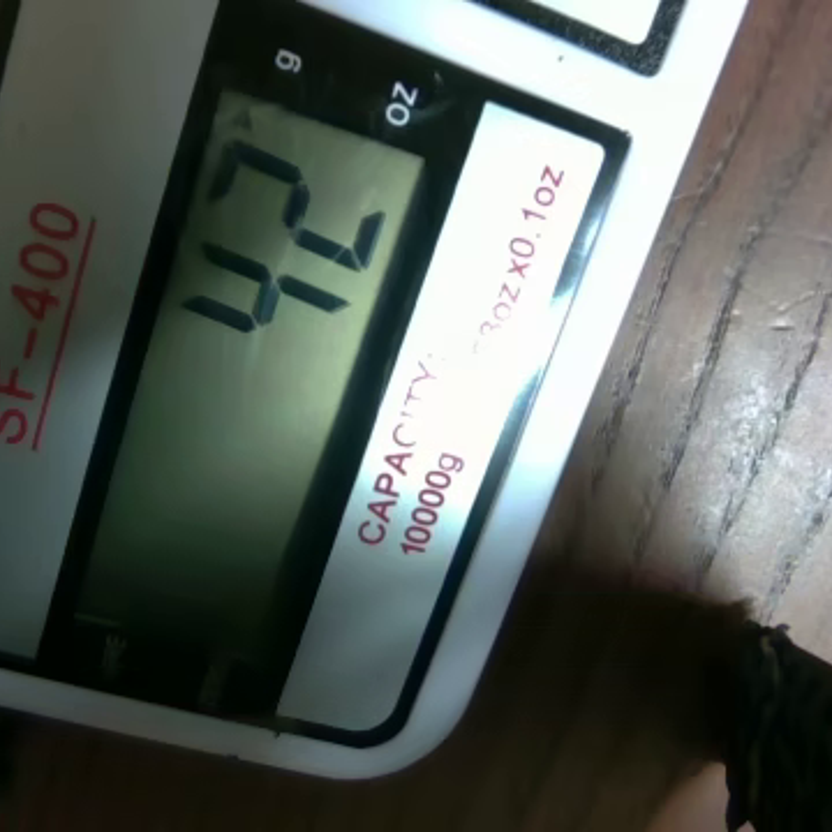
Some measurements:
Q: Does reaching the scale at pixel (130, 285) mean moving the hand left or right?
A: Left
